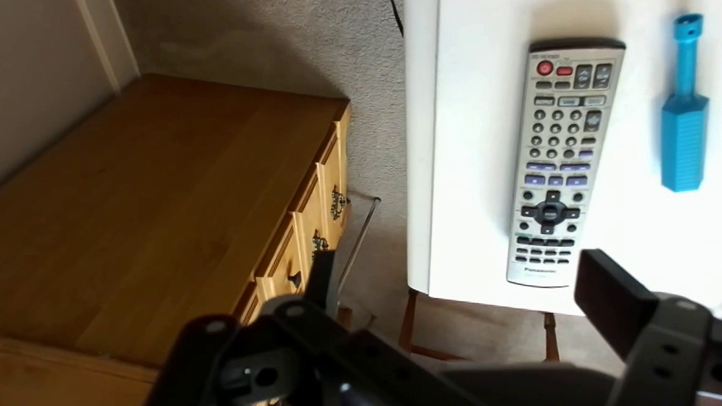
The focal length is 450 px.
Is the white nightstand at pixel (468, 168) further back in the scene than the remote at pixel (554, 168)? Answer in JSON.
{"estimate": true}

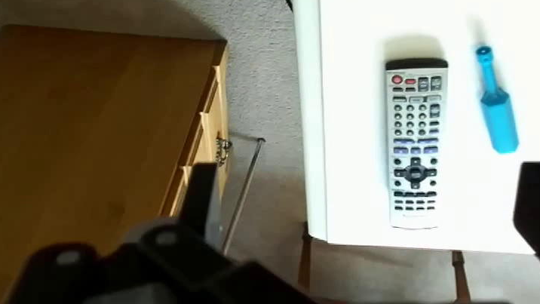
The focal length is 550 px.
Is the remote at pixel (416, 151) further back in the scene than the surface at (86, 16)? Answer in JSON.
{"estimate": false}

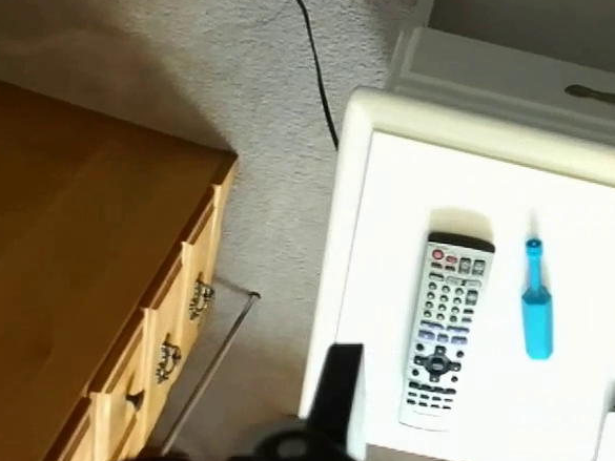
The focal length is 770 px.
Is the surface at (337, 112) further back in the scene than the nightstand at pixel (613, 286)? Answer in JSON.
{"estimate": true}

